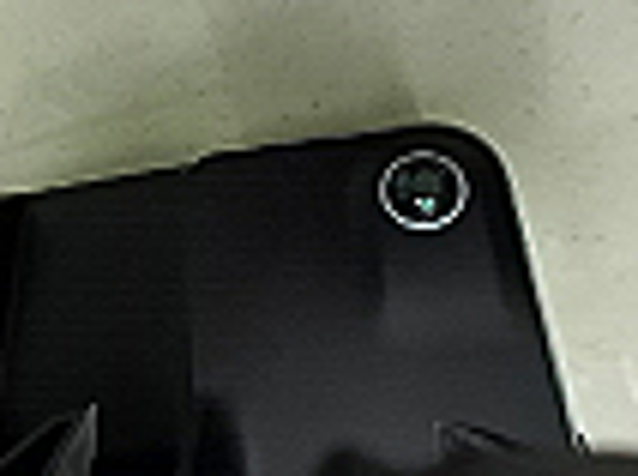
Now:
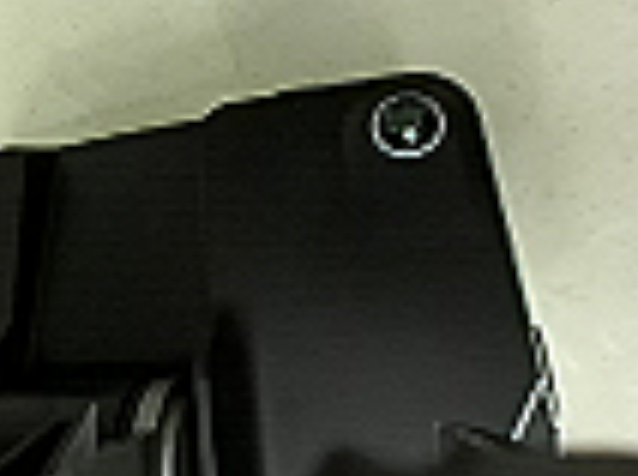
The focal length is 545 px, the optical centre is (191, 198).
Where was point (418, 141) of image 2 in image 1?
[436, 212]
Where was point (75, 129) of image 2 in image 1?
[52, 157]
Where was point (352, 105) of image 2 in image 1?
[359, 163]
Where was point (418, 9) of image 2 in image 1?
[426, 26]
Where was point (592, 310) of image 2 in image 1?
[625, 368]
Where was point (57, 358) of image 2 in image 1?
hidden
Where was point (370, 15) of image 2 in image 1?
[373, 32]
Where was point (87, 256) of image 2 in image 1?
[57, 325]
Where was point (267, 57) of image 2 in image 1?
[261, 79]
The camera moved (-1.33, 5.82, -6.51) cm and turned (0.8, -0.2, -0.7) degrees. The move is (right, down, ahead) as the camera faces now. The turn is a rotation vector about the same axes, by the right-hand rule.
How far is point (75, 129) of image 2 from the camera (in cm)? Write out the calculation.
In image 1: (52, 157)
Lens distortion: small
Corrected for the turn = (52, 157) rotated by (-0.8, 0.2, 0.7) degrees = (55, 163)
Disparity in y = 163 - 129 = 34 px
Pixels from centre = 163 - 198 = -35 px
Depth = (focal length · move down - pixels from centre · move ahead) / disparity = (545 · 5.82 - (-35) · (-6.51)) / 34 = (3171.9 - 227.85) / 34 = 2944.05 / 34 = 86.6 cm
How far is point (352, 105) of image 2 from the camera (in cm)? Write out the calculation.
In image 1: (359, 163)
Lens distortion: small
Corrected for the turn = (359, 163) rotated by (-0.8, 0.2, 0.7) degrees = (361, 173)
Disparity in y = 173 - 105 = 68 px
Pixels from centre = 173 - 198 = -25 px
Depth = (focal length · move down - pixels from centre · move ahead) / disparity = (545 · 5.82 - (-25) · (-6.51)) / 68 = (3171.9 - 162.75) / 68 = 3009.15 / 68 = 44.3 cm
